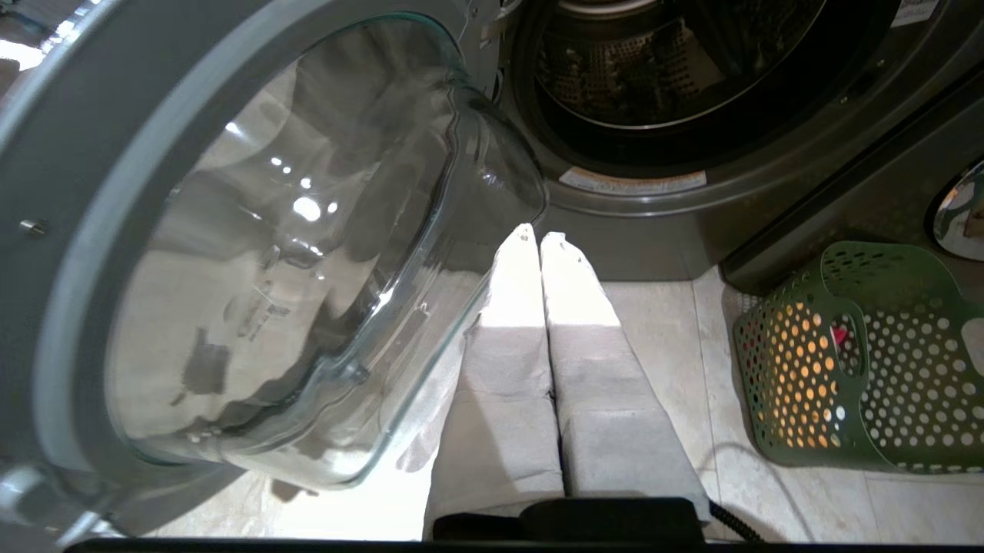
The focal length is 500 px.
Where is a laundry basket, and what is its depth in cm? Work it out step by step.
Pixel: (900, 419)
Edge pixels: (858, 243), (858, 468)
Apparent size = 468 - 243 = 225 px
Real size ≈ 38.0 cm
Distance = focal length × real size / apparent size = 500 × 38.0 / 225 = 84.4 cm
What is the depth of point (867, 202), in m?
0.787
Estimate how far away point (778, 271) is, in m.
1.000
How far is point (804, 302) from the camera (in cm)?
83.1
